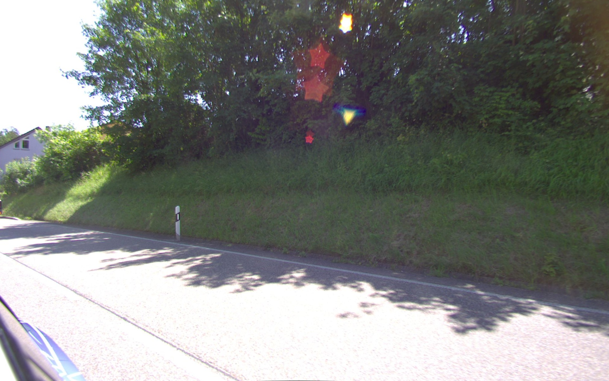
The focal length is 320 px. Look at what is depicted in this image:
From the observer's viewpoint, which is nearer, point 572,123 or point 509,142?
point 572,123

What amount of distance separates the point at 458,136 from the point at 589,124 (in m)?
2.66

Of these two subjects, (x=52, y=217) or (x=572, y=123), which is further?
(x=52, y=217)

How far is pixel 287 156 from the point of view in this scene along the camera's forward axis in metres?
12.2

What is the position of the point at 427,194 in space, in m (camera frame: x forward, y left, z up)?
(7.48, -3.02, -0.12)

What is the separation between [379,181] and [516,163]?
120 inches

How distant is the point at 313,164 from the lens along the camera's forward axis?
419 inches

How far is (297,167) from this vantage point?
11.1 meters

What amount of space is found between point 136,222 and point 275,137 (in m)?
6.93

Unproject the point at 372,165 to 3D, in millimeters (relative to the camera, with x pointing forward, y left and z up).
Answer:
(9133, -2109, 670)

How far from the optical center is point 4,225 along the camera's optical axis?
16.1 metres

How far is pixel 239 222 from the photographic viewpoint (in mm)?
10172

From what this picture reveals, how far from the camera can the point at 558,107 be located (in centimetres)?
879

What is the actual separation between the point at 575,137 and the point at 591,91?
1.08 meters

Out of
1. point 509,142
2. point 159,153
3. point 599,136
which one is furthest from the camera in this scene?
point 159,153

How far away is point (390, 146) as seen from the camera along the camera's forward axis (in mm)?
9353

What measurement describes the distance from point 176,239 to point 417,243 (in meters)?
8.33

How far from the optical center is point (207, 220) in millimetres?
10976

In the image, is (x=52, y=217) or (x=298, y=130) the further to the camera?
(x=52, y=217)

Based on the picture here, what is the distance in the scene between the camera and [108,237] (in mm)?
11057

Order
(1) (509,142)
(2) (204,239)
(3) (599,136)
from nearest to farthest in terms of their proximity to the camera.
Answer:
(3) (599,136)
(1) (509,142)
(2) (204,239)

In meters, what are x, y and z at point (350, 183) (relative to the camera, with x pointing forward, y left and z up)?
(9.13, -1.46, 0.18)

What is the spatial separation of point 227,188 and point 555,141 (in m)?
9.93
